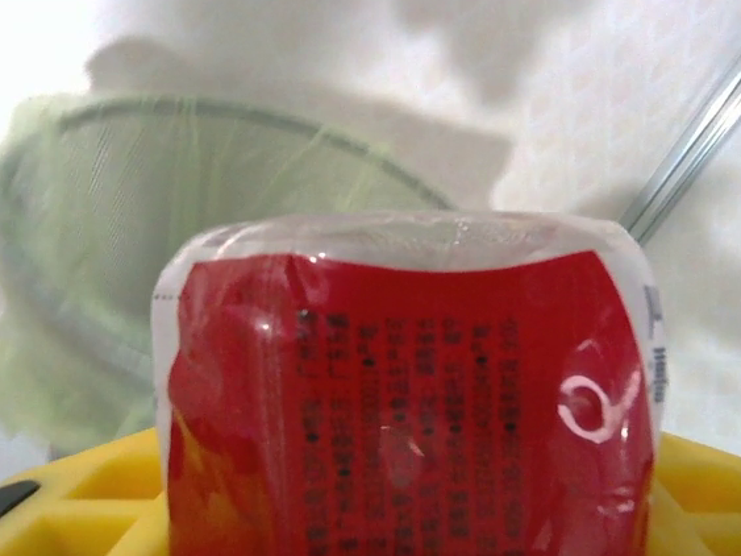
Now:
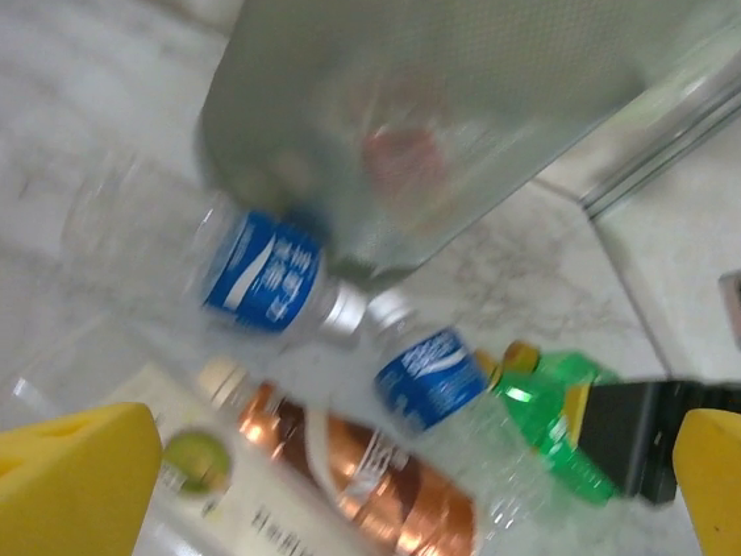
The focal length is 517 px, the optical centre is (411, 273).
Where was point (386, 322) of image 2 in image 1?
out of view
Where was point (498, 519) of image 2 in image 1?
out of view
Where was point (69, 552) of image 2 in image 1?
on the gripper
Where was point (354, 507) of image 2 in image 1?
out of view
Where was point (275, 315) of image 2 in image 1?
out of view
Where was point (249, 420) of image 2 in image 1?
out of view
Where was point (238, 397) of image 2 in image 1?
out of view
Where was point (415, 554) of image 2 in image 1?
out of view
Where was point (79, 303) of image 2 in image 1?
out of view
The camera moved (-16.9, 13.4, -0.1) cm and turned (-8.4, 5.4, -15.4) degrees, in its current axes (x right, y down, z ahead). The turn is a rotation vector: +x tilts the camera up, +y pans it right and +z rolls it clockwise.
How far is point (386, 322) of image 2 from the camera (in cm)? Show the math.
Same point in image 1: out of view, so can't triangulate
Depth: about 33.6 cm
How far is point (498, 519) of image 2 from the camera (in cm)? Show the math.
Same point in image 1: out of view, so can't triangulate
Depth: about 34.9 cm
